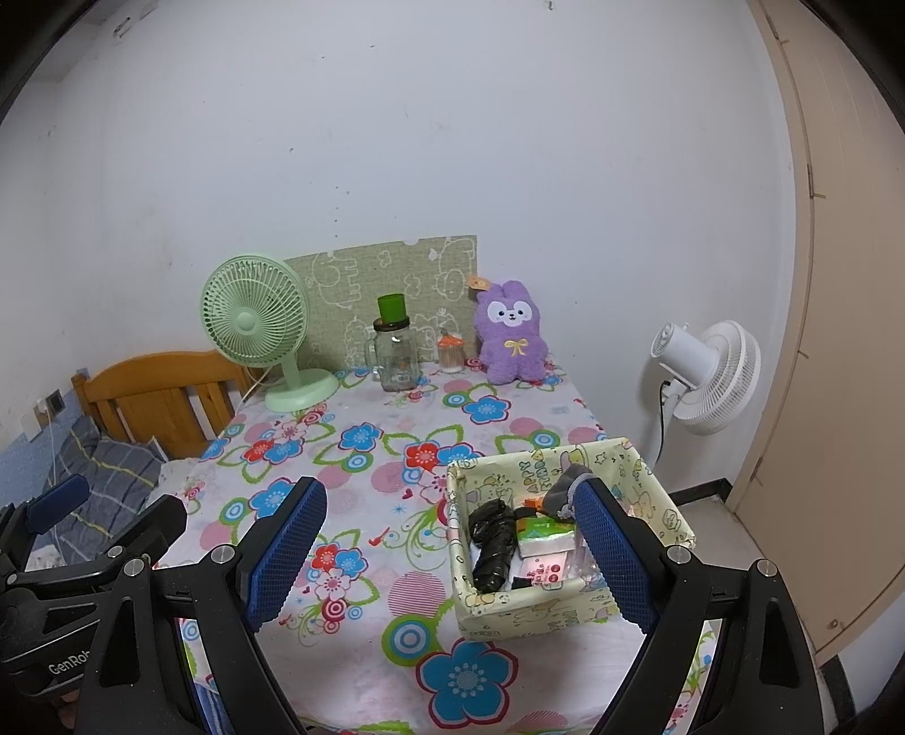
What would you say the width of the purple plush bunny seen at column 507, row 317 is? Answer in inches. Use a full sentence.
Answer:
The estimated width of the purple plush bunny seen at column 507, row 317 is 4.8 inches.
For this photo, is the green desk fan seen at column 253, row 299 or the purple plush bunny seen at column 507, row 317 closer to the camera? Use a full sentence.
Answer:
Between the purple plush bunny seen at column 507, row 317 and the green desk fan seen at column 253, row 299, the nearer to the camera turns out to be the green desk fan.
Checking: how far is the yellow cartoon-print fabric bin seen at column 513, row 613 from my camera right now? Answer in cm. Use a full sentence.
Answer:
The depth of the yellow cartoon-print fabric bin seen at column 513, row 613 is 20.8 centimeters.
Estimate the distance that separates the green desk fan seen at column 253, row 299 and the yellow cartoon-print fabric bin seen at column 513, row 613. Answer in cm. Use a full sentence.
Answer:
As the crow flies, the green desk fan seen at column 253, row 299 to the yellow cartoon-print fabric bin seen at column 513, row 613 is 57.2 centimeters.
